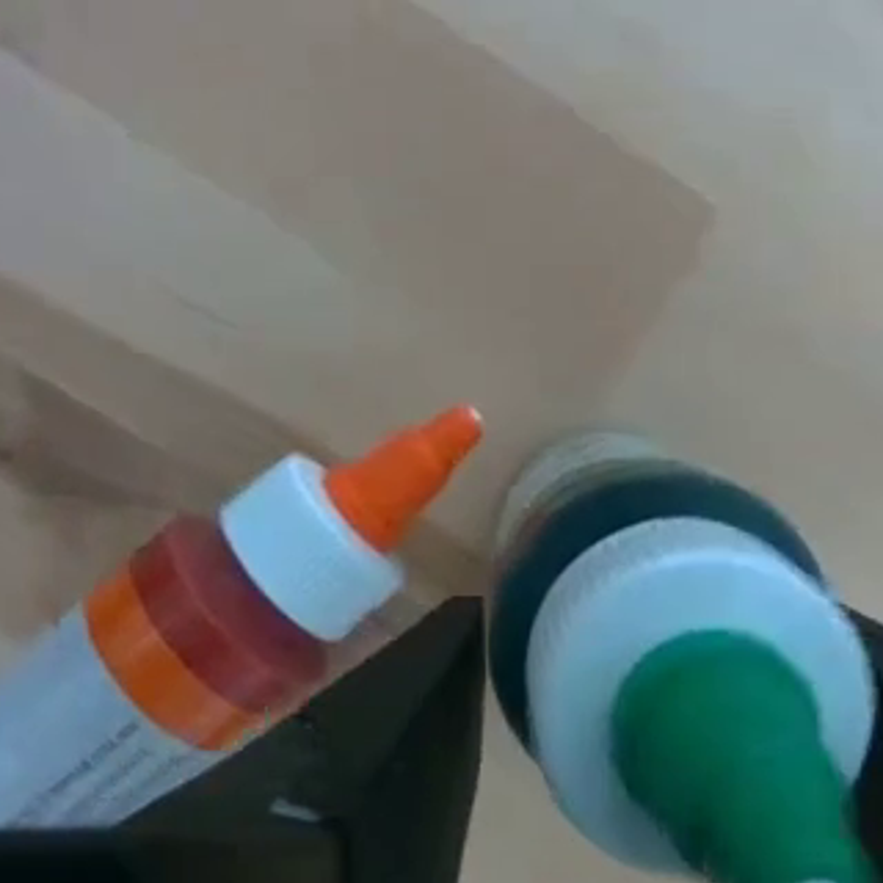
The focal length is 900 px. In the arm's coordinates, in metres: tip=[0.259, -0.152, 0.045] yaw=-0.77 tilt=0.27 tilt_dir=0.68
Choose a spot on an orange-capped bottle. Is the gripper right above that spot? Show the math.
Orange-capped bottle: at (177, 660)
Spot straight below the gripper: (657, 646)
Gap right in the picture ≈ -0.066 m
Gap up in the picture ≈ -0.008 m
Picture right, in the arm's axes = (cos(yaw), sin(yaw)) = (cos(-0.77), sin(-0.77)) = (0.718, -0.696)
Picture up, in the arm's axes = (-sin(yaw), cos(yaw)) = (0.696, 0.718)
Move = gap right · picture right + gap up · picture up = -0.066 · (0.718, -0.696) + (-0.008) · (0.696, 0.718) = (-0.053, 0.040) m
Target = tip + move = (0.259, -0.152) + (-0.053, 0.040) = (0.206, -0.112) m
Length of the move = √((-0.053)² + 0.040²) = 0.066 m
Lined up (within 0.02 m)? 0.066 ≥ 0.02, so no
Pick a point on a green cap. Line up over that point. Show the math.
Green cap: at (724, 760)
Spot straight below the gripper: (657, 646)
Gap right in the picture ≈ -0.001 m
Gap up in the picture ≈ 0.004 m
Picture right, in the arm's axes = (cos(yaw), sin(yaw)) = (cos(-0.77), sin(-0.77)) = (0.718, -0.696)
Picture up, in the arm's axes = (-sin(yaw), cos(yaw)) = (0.696, 0.718)
Move = gap right · picture right + gap up · picture up = -0.001 · (0.718, -0.696) + 0.004 · (0.696, 0.718) = (0.002, 0.004) m
Target = tip + move = (0.259, -0.152) + (0.002, 0.004) = (0.261, -0.148) m
Length of the move = √(0.002² + 0.004²) = 0.004 m
Already lined up (within 0.02 m)? 0.004 < 0.02, so yes
